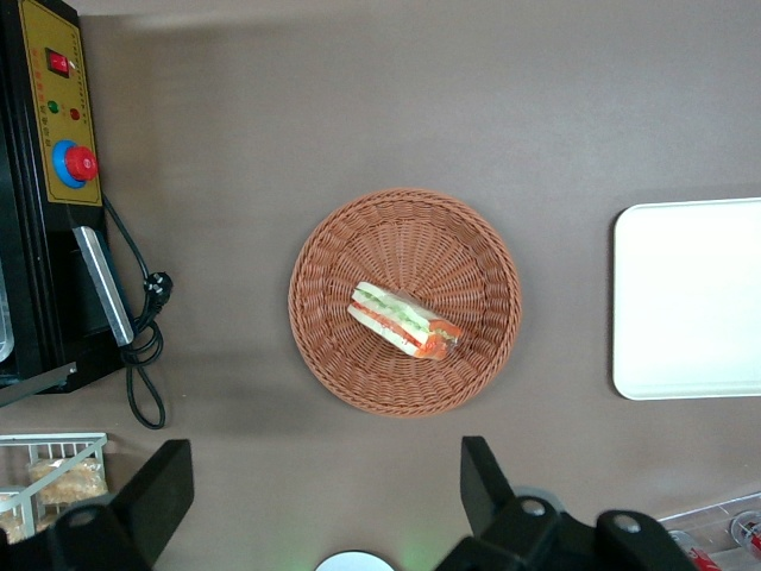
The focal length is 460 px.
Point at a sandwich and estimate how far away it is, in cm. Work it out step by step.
Position in the image: (402, 321)
Endpoints: (391, 343), (413, 302)
Apparent span = sqrt((413 - 391)^2 + (343 - 302)^2) = 47 px
Physical span ≈ 5.5 cm
Distance = focal length * physical span / apparent span = 460 * 5.5 / 47 = 53.8 cm
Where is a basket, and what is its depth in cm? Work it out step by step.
Position in the image: (404, 232)
Endpoints: (288, 303), (520, 303)
Apparent span = 520 - 288 = 232 px
Physical span ≈ 29.4 cm
Distance = focal length * physical span / apparent span = 460 * 29.4 / 232 = 58.3 cm
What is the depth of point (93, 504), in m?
0.105
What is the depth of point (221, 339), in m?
0.660
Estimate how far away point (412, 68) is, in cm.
60.0
